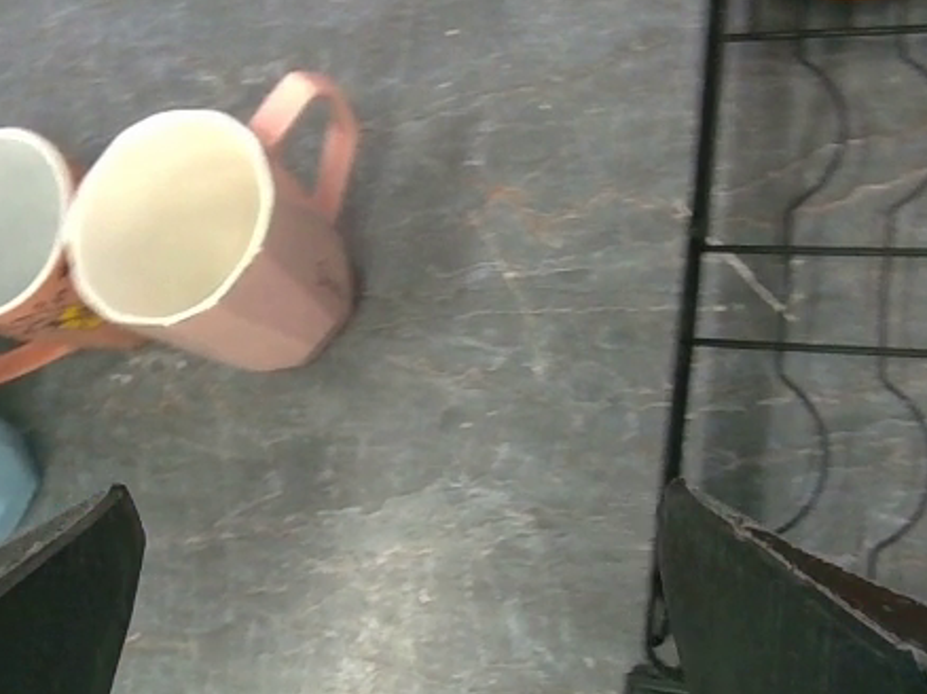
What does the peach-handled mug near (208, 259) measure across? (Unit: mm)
103 millimeters
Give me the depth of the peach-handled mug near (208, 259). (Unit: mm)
355 millimeters
